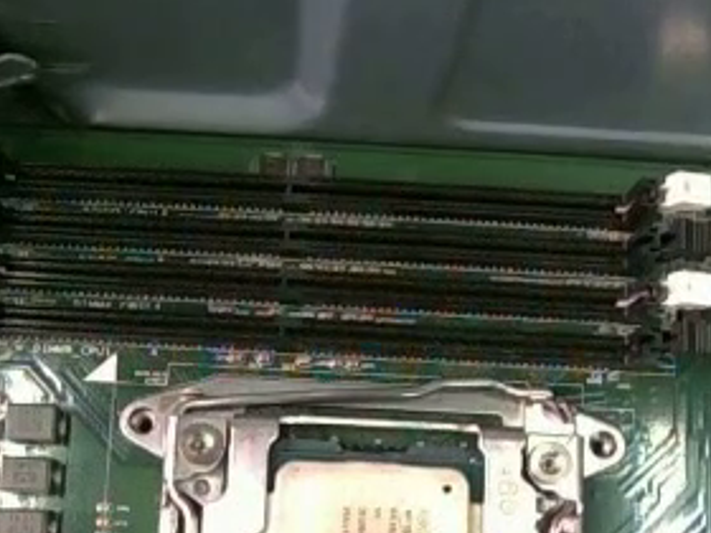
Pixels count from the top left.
The surface at <176, 341> has a depth from the camera of 8.0 inches.
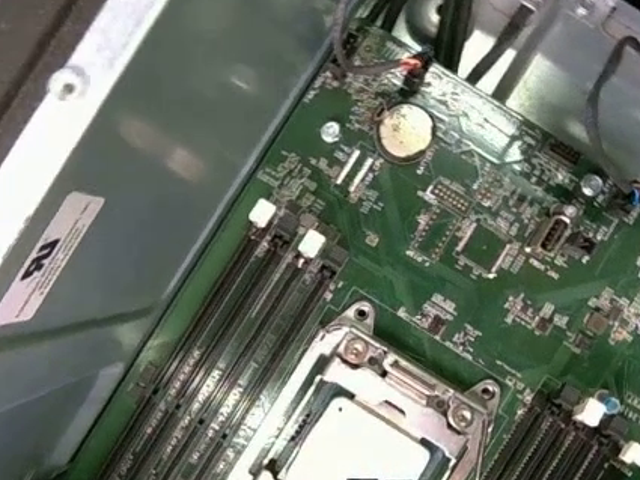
The thin metal-frame cpu cover @ <420, 394> has a depth from the camera of 8.5 inches.
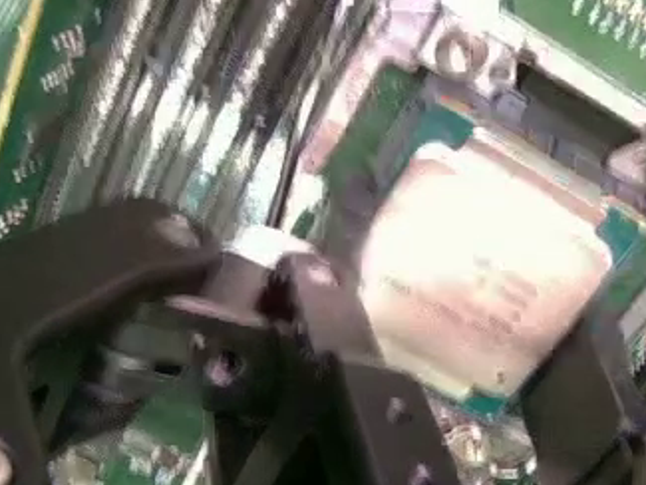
The cpu @ <489, 255> has a depth from the camera of 5.6 inches.
